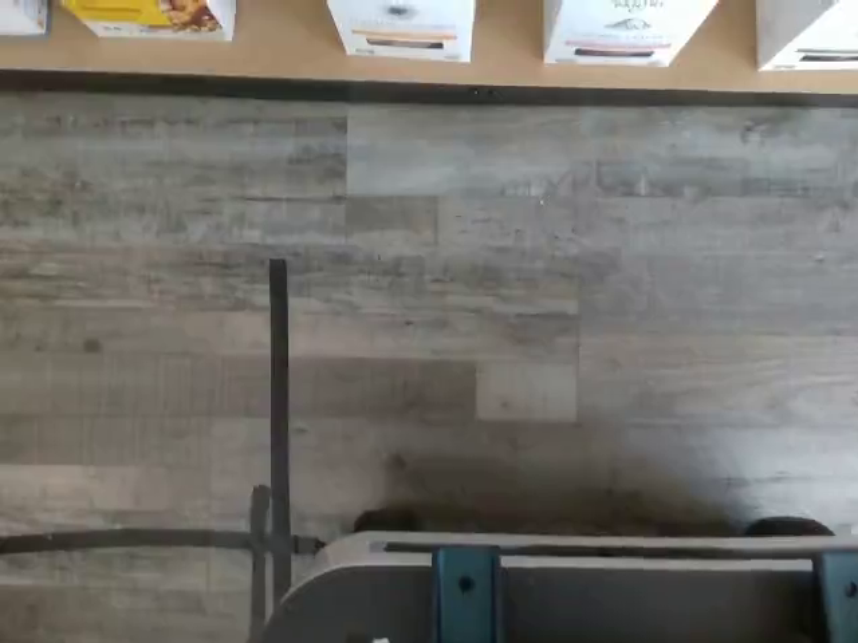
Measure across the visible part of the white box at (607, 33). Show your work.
Actual size ≈ 12.5 cm
Opposite edges: (544, 33), (693, 33)
Apparent size = 693 - 544 = 149 px
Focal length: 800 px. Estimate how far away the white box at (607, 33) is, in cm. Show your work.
Depth = focal length · actual size / apparent size = 800 · 12.5 / 149 = 67.1 cm
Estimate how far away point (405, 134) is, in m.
0.856
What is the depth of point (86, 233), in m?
0.863
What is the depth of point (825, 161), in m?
0.844
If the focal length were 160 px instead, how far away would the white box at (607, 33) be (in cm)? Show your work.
Depth = focal length · actual size / apparent size = 160 · 12.5 / 149 = 13.4 cm
